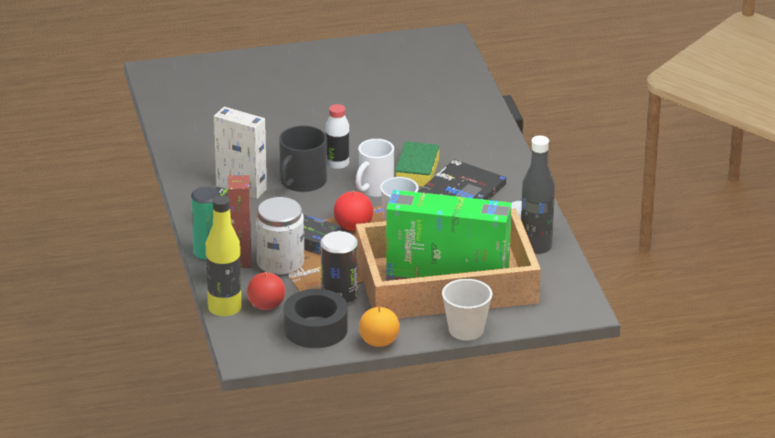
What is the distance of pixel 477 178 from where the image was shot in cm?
542.5

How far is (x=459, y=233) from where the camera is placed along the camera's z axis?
5.066m

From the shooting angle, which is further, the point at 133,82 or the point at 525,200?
the point at 133,82

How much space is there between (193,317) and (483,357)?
66.2cm

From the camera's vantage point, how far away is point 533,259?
5.098m

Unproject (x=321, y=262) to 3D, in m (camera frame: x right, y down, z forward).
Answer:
(-0.119, 0.078, 5.078)

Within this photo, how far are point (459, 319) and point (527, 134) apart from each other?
6.751 ft

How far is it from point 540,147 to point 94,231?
179.8 cm

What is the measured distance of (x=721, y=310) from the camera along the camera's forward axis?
6.392m

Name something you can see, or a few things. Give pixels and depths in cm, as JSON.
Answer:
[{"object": "jar", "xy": [280, 235], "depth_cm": 512.9}, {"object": "mug", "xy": [375, 166], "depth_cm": 536.7}]

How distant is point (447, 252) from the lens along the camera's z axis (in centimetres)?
509.5

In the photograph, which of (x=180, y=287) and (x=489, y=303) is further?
(x=180, y=287)

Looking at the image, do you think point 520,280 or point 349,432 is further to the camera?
point 349,432

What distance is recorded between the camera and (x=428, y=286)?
5.047 m

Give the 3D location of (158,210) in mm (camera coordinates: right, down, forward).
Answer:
(-542, -21, 6718)

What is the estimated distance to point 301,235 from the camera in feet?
16.927

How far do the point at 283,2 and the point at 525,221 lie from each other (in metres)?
2.454

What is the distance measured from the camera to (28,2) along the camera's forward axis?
7.536 meters
